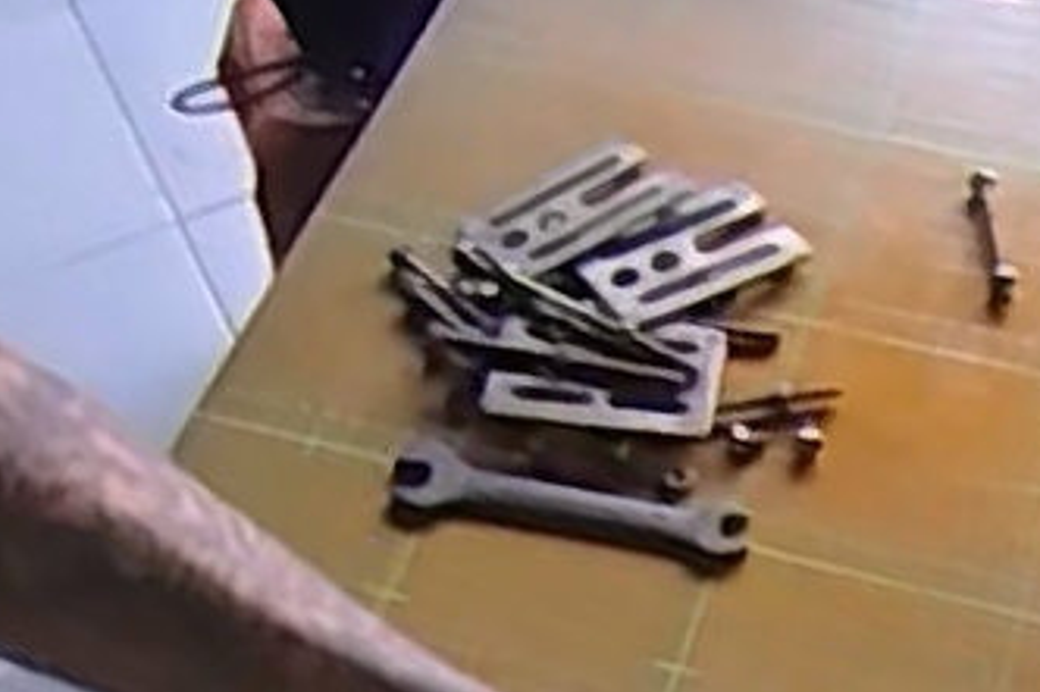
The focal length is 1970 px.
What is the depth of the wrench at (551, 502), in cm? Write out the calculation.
Edge pixels: (389, 473), (750, 522)
True size across the view ≈ 12.6 cm
Size in the image = √((750 - 389)² + (522 - 473)²) = 364 px
Depth = focal length × true size / size in the image = 1970 × 12.6 / 364 = 68.2 cm
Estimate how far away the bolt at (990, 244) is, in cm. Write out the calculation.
Edge pixels: (975, 169), (1005, 314)
True size across the view ≈ 5.7 cm
Size in the image = √((1005 - 975)² + (314 - 169)²) = 148 px
Depth = focal length × true size / size in the image = 1970 × 5.7 / 148 = 75.9 cm
